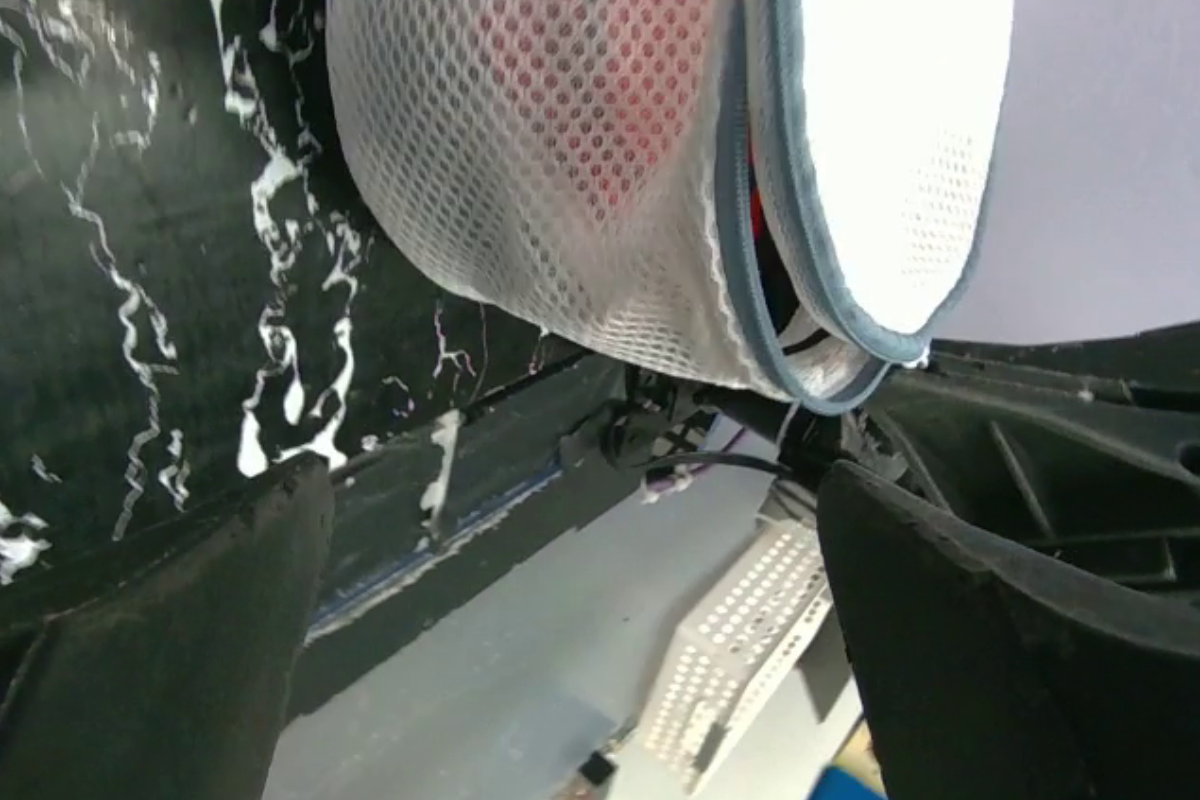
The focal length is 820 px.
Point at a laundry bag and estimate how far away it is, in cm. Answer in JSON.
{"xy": [590, 61], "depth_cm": 14.3}
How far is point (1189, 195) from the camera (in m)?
0.55
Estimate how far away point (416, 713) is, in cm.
42.1
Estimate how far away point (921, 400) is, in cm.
19.7
